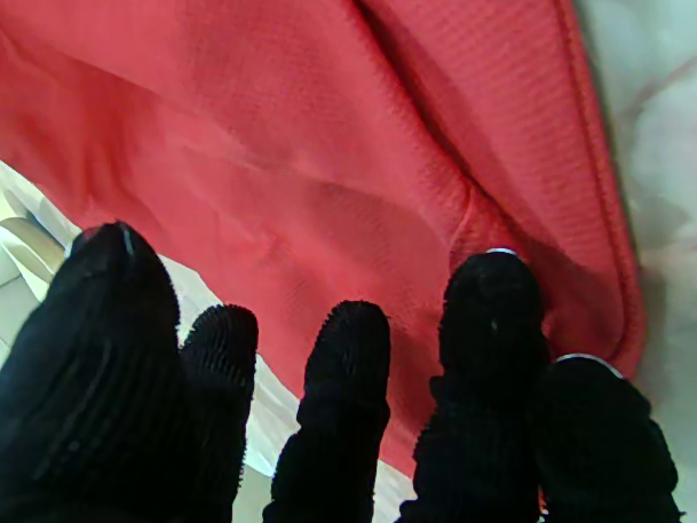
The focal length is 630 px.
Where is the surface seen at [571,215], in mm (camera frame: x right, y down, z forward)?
(38, -8, 119)

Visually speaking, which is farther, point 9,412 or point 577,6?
point 577,6

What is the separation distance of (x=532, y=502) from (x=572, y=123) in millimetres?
62

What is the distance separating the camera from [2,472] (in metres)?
0.055

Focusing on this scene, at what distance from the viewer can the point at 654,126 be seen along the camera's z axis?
105 mm

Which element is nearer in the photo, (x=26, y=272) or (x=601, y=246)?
(x=601, y=246)

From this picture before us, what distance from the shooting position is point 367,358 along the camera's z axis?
14.0 centimetres

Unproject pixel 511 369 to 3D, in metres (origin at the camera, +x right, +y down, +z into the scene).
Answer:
(0.026, 0.018, 0.110)

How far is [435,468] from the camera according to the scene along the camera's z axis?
110 mm

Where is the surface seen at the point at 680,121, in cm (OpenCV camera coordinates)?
(4.7, -2.0, 10.2)

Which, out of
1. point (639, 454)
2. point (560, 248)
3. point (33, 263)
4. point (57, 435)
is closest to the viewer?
point (57, 435)

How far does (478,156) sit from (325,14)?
3.9 cm

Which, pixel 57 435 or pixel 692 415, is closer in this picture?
pixel 57 435

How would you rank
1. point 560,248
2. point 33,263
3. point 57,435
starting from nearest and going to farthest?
point 57,435, point 560,248, point 33,263

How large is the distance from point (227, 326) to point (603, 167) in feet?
0.267

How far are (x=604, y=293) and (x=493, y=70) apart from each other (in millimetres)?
46

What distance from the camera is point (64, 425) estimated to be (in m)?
0.060

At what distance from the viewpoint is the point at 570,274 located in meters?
0.127

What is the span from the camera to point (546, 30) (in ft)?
0.337

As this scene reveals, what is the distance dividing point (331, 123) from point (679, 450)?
0.099 metres

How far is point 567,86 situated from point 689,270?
3.8cm

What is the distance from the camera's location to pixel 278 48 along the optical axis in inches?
5.32

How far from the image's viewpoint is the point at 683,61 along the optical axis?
3.81 inches
